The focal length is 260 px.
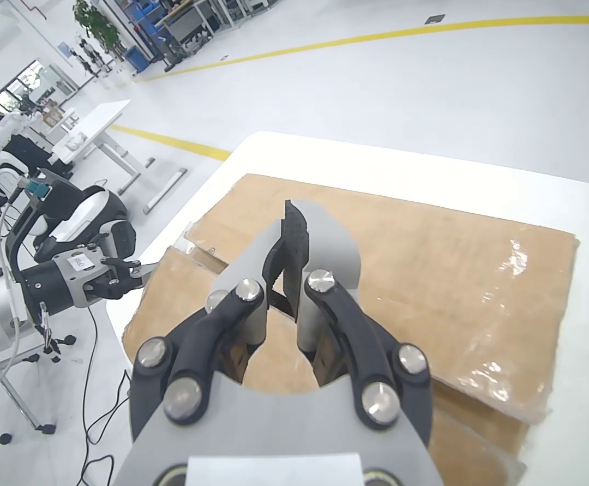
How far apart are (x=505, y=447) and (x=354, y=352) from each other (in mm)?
133

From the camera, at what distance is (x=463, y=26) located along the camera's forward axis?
1510 mm

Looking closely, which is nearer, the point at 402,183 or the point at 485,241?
the point at 485,241

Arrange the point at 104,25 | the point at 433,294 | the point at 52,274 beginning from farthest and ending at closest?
the point at 104,25
the point at 52,274
the point at 433,294

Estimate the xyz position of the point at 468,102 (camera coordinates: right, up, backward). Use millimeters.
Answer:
(856, 687, -1204)

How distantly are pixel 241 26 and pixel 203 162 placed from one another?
3.224 meters

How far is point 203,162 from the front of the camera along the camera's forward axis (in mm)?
1975

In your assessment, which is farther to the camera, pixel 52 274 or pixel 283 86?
pixel 283 86

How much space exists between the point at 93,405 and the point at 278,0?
16.897 ft

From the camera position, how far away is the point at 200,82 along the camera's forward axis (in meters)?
3.080

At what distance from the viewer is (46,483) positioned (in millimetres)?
1106

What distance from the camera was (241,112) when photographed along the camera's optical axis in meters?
2.145

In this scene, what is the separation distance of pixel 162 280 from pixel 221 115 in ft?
7.901

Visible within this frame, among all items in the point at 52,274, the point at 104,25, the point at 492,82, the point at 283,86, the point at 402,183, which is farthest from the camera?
the point at 104,25

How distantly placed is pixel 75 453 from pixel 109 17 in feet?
22.813

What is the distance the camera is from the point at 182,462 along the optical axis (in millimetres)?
53

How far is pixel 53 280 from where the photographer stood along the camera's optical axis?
0.845ft

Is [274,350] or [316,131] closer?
[274,350]

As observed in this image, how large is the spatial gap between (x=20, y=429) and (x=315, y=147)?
2198mm

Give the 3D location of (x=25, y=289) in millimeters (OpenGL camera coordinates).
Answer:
(-264, -47, -239)

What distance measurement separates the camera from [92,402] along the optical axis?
1235 millimetres

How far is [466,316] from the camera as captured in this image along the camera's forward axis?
15.2cm

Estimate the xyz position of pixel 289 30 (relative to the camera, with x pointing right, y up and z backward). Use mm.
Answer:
(-70, 2424, -2735)
